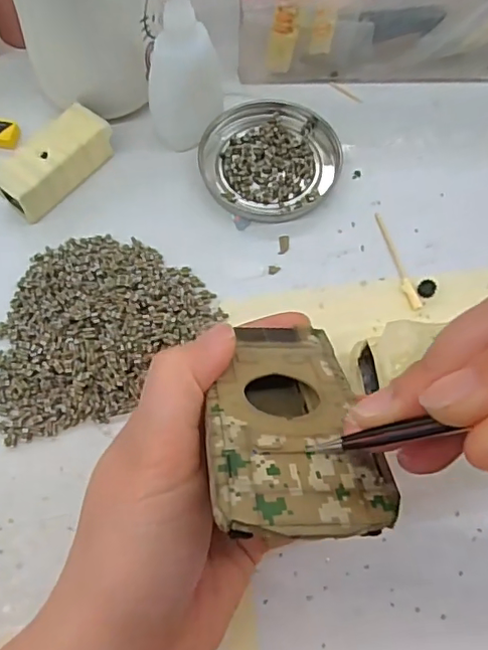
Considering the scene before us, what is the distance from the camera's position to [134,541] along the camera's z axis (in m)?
0.162

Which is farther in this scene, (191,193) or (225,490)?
(191,193)

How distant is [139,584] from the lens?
6.35 inches

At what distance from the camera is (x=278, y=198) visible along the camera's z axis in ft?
1.039

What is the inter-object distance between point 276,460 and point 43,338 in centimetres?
15.8

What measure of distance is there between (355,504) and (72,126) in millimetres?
249

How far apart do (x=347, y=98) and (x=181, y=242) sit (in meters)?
0.143

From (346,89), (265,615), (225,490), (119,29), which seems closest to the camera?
(225,490)

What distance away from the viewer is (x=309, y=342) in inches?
8.60

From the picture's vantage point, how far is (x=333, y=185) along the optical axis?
0.321 m

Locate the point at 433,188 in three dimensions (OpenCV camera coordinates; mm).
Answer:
(108, -78, 326)

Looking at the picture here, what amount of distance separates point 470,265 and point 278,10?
173 mm

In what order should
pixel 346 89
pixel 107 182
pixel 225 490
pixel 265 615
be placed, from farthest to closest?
pixel 346 89 → pixel 107 182 → pixel 265 615 → pixel 225 490

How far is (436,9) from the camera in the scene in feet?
1.033

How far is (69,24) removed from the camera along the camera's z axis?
277 mm

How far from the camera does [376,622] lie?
0.241m

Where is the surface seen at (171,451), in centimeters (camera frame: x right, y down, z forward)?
(-2.2, 3.8, 17.0)

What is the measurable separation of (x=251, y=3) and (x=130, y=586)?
280mm

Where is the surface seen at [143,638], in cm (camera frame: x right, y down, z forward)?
(-2.9, 9.1, 16.5)

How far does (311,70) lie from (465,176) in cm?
11.2

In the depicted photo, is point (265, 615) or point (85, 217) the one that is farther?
point (85, 217)

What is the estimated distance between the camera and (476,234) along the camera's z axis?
314mm
